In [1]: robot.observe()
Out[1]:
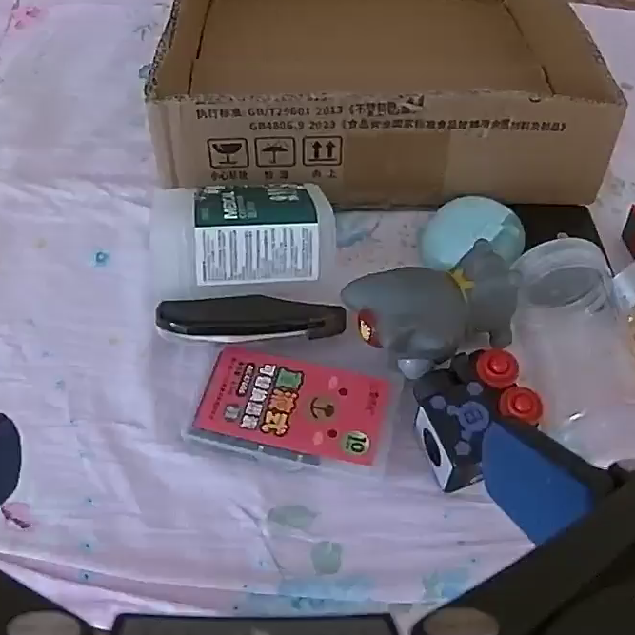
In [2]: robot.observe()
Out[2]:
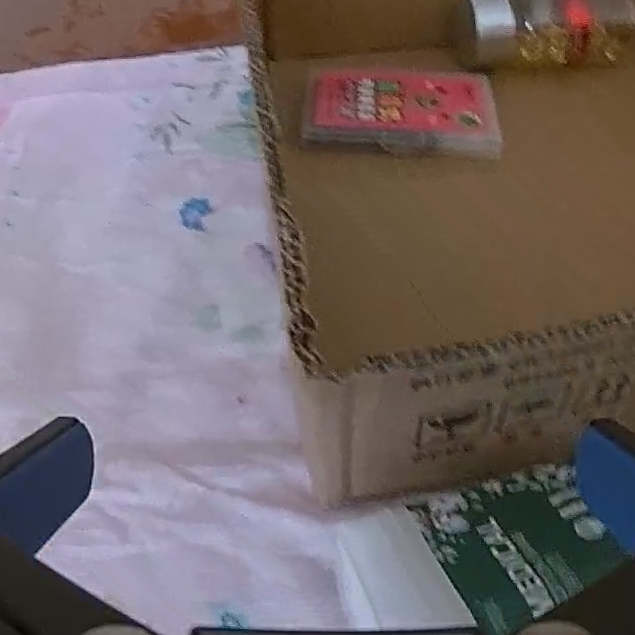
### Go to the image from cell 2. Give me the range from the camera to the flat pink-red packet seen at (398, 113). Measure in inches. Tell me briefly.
I'd estimate 12.8 inches.

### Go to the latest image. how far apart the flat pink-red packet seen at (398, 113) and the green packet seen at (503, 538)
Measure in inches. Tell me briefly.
Roughly 8.0 inches.

